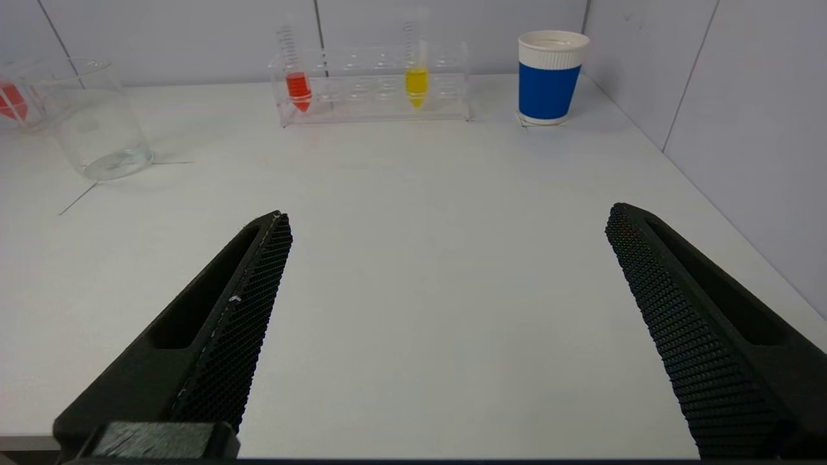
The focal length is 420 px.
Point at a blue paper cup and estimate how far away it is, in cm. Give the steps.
Pixel: (552, 49)
Edges: (553, 30), (553, 124)
Apparent span = 124 - 30 = 94 px
Physical span ≈ 10.7 cm
Depth = focal length * physical span / apparent span = 420 * 10.7 / 94 = 47.8 cm
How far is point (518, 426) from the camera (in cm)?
21.6
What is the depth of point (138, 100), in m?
0.624
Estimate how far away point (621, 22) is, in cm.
51.9
